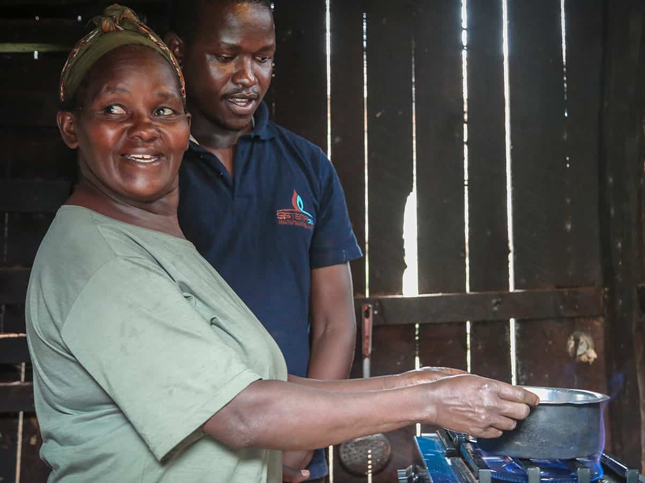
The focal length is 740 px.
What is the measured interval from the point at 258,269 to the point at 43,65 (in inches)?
64.3

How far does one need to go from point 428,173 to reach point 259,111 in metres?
1.15

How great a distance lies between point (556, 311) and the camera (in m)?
3.68

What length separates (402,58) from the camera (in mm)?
3620

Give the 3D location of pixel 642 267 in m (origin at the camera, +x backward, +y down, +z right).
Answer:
(-3.54, 0.13, 1.57)

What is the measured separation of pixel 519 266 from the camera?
12.1ft

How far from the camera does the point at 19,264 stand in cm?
337

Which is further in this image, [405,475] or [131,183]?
[405,475]

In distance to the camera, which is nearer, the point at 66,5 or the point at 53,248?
the point at 53,248

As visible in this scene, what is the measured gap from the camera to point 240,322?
5.17ft

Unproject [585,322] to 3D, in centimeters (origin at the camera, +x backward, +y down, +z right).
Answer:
(-374, 42, 135)

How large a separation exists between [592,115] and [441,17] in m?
0.93

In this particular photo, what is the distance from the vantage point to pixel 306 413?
1.45 m

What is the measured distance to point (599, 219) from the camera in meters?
3.75

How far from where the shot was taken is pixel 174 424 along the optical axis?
136 cm

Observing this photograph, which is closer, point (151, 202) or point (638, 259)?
point (151, 202)

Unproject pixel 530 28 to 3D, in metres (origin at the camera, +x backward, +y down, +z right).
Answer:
(-3.71, -1.09, 1.06)

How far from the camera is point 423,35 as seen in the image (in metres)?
3.64

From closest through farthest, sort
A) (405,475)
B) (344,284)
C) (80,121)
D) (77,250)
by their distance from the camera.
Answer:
(77,250)
(80,121)
(405,475)
(344,284)

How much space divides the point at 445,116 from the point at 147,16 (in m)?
1.49

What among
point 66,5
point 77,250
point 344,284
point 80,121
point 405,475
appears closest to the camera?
point 77,250

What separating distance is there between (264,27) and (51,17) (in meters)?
1.45

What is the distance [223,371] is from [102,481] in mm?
330
